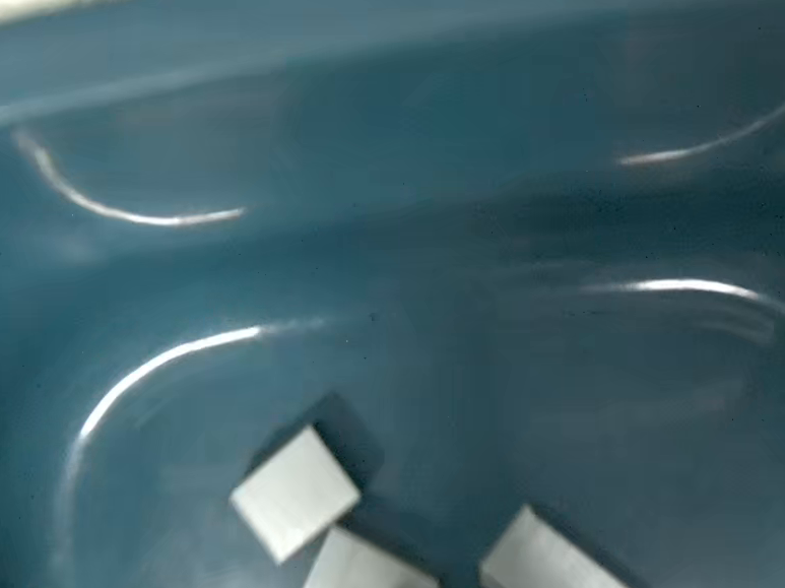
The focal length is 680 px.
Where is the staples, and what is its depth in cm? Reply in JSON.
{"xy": [298, 494], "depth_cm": 10.1}
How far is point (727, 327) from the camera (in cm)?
9.7
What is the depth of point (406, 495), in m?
0.103
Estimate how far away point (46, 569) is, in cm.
10.8
